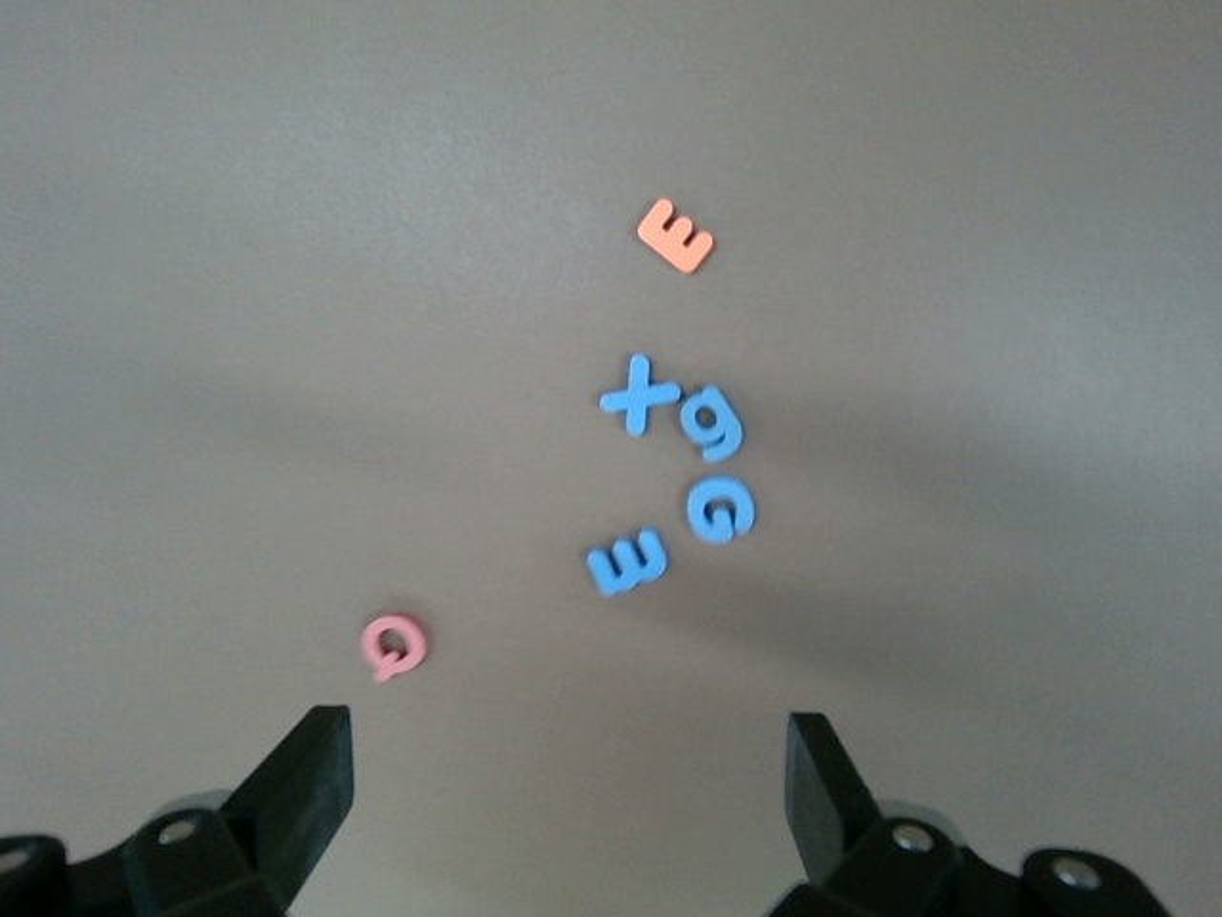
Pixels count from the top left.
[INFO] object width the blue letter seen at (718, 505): 32 mm
